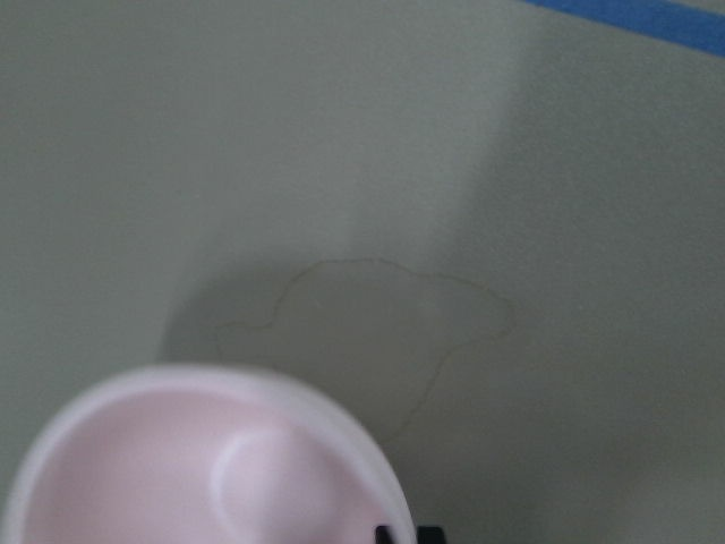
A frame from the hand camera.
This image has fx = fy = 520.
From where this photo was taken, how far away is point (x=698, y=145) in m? Close to 0.150 metres.
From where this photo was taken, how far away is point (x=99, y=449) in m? Close to 0.182 metres.
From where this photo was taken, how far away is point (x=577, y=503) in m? Close to 0.171 metres.
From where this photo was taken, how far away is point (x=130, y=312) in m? Close to 0.207 metres.
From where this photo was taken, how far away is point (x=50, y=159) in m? Close to 0.209 metres.
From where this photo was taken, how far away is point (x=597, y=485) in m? Close to 0.168 metres.
